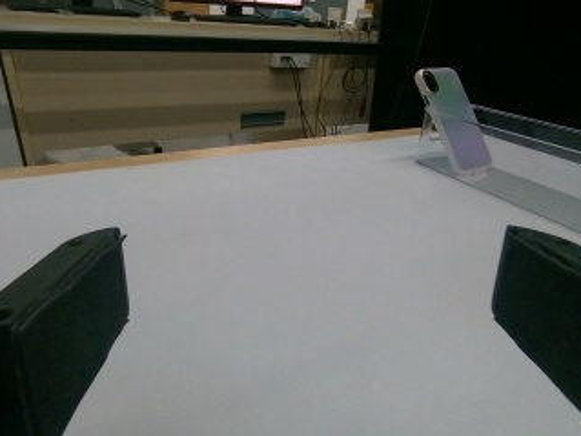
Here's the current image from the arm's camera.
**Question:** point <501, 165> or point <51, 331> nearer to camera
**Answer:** Point <51, 331>

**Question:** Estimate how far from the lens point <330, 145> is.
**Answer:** Approximately 59.5 centimeters

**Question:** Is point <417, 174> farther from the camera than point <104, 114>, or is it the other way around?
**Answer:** Point <104, 114>

